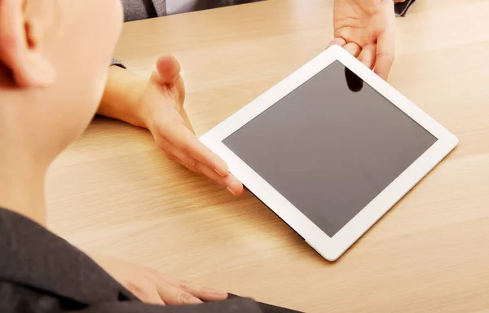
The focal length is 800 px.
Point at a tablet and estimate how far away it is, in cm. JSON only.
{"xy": [330, 148], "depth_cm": 90.7}
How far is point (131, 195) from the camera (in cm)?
90.4
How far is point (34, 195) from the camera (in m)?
0.687
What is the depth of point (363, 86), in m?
0.959
